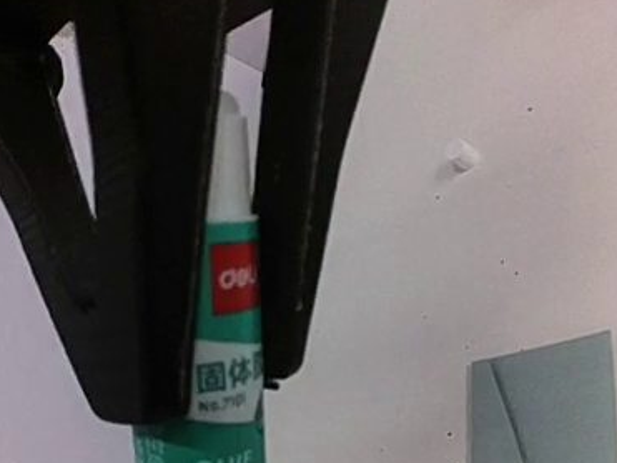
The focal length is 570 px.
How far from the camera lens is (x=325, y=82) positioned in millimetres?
72

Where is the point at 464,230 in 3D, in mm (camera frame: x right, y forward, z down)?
(126, 445, -2)

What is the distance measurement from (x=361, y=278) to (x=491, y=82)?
0.22 m

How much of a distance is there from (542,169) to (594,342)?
0.462ft

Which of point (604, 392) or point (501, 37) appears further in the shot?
point (501, 37)

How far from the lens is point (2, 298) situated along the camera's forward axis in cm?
55.4

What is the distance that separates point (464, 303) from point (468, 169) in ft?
0.39

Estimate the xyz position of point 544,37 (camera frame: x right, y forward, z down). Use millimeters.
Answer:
(201, 438, -168)

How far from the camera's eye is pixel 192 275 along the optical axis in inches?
2.33

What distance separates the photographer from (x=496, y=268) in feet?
1.33

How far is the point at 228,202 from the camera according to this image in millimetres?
68

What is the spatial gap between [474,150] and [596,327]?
194 millimetres

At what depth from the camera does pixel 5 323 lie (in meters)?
0.55

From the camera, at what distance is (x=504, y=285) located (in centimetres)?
39.4

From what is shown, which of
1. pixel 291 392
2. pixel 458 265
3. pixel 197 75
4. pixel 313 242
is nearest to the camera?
pixel 197 75

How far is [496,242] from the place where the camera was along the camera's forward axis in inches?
16.34

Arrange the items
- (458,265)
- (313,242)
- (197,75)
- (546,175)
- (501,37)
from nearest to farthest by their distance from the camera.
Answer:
(197,75) < (313,242) < (546,175) < (458,265) < (501,37)

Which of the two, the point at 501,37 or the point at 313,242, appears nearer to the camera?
the point at 313,242

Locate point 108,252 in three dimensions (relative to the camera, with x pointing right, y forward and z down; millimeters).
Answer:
(-22, 59, 2)

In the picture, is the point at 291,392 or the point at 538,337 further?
the point at 291,392

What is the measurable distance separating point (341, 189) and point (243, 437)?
1.795 ft

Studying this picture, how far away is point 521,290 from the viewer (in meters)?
0.38

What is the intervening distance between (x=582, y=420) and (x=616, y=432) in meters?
0.03
